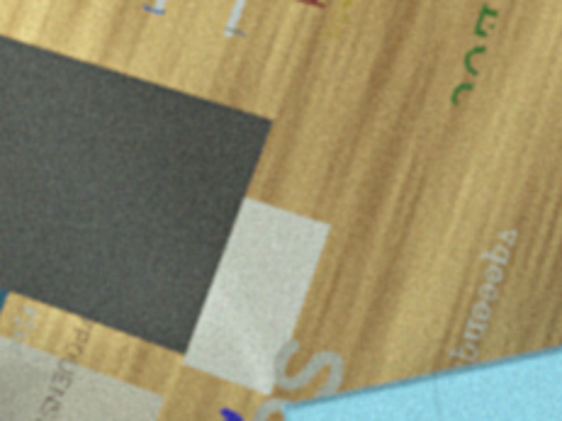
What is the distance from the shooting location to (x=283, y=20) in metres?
0.200

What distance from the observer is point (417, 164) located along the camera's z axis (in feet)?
0.617

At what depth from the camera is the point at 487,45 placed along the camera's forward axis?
0.621ft

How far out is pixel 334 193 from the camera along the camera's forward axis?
0.191 meters

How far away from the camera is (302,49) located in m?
0.198

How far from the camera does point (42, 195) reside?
20.4 cm
